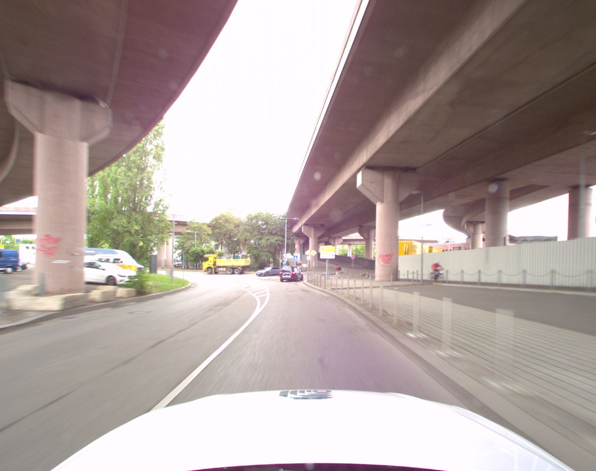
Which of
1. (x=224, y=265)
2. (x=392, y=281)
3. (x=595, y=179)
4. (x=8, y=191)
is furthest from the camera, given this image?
(x=224, y=265)

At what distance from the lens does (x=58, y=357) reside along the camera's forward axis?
5.46m

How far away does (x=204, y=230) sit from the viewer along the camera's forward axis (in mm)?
77005

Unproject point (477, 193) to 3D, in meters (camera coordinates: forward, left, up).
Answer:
(39.22, -21.59, 4.88)

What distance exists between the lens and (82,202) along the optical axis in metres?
15.9

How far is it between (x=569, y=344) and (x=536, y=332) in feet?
3.58

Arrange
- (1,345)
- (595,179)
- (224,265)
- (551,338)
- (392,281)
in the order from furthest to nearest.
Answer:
(224,265) > (595,179) > (392,281) > (1,345) > (551,338)

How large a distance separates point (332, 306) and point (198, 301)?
261 inches

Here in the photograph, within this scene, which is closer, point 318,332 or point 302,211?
point 318,332

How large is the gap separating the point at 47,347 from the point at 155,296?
11.9m

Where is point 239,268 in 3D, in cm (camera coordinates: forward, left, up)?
(5416, 995, -565)

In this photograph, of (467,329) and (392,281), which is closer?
(467,329)

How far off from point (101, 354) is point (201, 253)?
214ft

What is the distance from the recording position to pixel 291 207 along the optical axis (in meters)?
69.3

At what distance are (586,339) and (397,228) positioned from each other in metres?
22.6

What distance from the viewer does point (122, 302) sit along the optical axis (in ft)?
46.0

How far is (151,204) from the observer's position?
51.8 m

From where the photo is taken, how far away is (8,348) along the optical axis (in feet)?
20.4

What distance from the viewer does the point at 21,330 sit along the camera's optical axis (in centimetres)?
808

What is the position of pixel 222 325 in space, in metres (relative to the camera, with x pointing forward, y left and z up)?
(8.53, 2.05, -2.43)

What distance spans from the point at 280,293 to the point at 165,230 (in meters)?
39.5

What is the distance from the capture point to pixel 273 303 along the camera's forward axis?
14305 mm

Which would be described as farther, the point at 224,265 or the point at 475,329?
the point at 224,265
